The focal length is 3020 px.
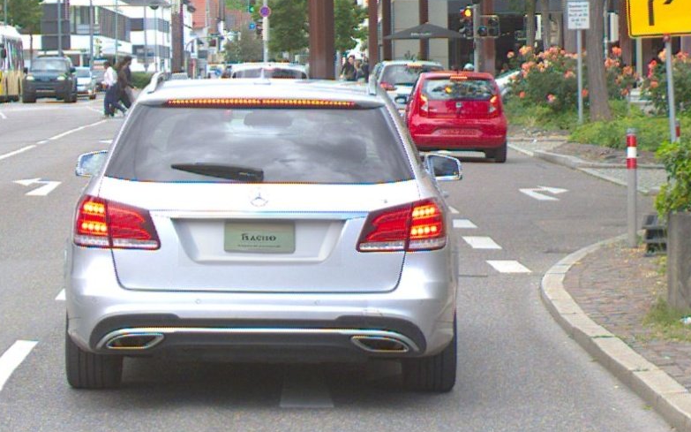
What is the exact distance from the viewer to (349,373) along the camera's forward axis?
1307 centimetres

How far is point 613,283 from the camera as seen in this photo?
2095cm

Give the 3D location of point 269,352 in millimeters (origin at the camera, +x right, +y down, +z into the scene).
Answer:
(-325, 576, 12934)

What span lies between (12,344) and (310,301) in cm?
390

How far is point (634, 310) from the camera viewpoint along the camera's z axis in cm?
1836

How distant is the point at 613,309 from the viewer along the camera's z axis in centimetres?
1840

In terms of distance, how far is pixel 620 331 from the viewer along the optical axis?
16987mm

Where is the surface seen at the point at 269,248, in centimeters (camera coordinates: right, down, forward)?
(-33, 14, 1311)

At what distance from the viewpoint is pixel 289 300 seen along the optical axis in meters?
13.0

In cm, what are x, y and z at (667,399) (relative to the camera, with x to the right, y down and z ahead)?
(147, 83, 1386)

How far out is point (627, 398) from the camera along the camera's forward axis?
1417 centimetres

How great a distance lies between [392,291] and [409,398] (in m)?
1.02

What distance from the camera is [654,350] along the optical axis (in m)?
15.8

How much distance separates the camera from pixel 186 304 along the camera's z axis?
1297cm

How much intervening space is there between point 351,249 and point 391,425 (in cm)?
77
